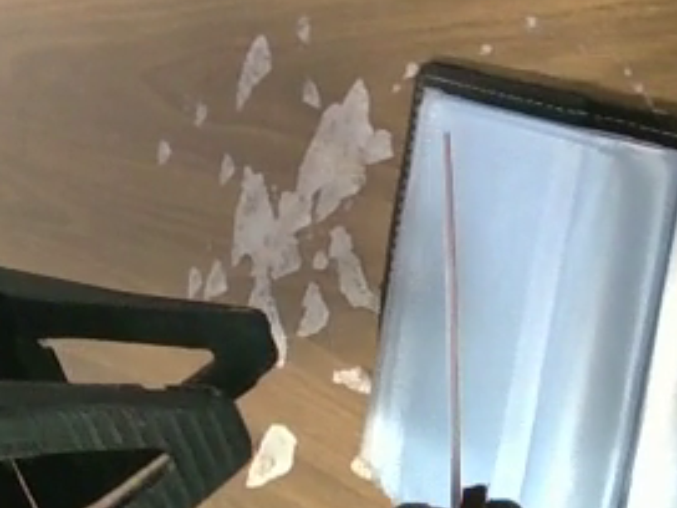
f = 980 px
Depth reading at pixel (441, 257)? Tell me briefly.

Its depth is about 21.5 cm.

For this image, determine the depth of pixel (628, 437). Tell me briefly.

17.6 cm from the camera.

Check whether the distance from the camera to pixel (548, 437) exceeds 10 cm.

yes

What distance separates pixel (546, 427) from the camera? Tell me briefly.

18.9 cm.

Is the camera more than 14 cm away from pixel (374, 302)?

yes

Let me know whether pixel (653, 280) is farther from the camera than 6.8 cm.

yes

